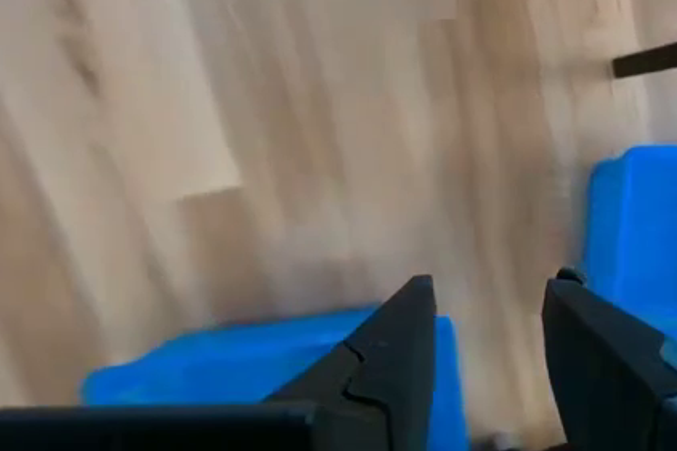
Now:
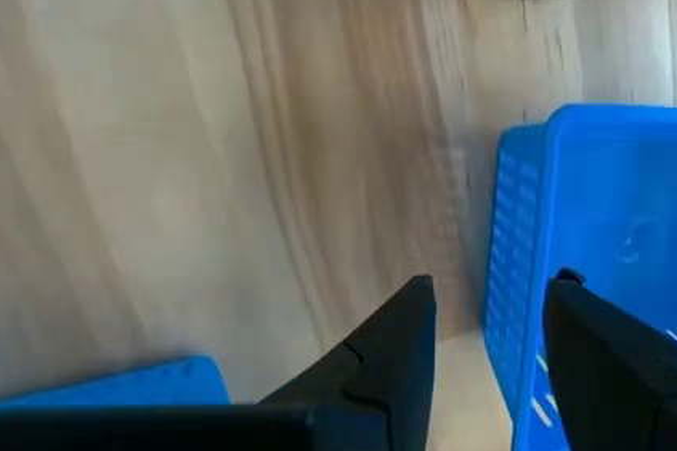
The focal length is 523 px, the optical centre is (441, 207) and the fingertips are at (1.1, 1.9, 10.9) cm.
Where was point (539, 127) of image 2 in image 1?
[616, 161]
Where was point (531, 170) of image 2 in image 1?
[612, 191]
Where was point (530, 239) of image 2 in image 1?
[613, 240]
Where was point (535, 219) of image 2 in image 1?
[617, 225]
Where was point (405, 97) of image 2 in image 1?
[531, 143]
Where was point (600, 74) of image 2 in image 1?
[667, 126]
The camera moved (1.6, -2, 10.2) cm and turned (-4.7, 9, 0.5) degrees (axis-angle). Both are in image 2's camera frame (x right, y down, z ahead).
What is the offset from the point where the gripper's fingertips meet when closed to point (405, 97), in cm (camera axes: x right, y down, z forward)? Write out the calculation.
Match in image 1: (531, 143)
Lens distortion: small
Corrected for the turn = (531, 143) rotated by (4.7, -9, -0.5) degrees = (448, 100)
Shift in x = 448 - 405 = 43 px
Pixels from centre = 448 - 441 = 7 px
Depth = (focal length × move right - pixels from centre × move ahead) / shift = (523 × 1.6 - 7 × 10.2) / 43 = (836.8 - 71.4) / 43 = 765.4 / 43 = 17.8 cm
Right of the camera = (x - centre x) × depth / focal length = (405 - 441) × 17.8 / 523 = -1.2 cm
Down from the camera = (y - centre y) × depth / focal length = (97 - 207) × 17.8 / 523 = -3.7 cm
Offset = (right, down, depth) - fingertips = (-1.2, -3.7, 17.8) - (1.1, 1.9, 10.9) = (-2.3, -5.6, 6.9) cm
Between the fingers? no
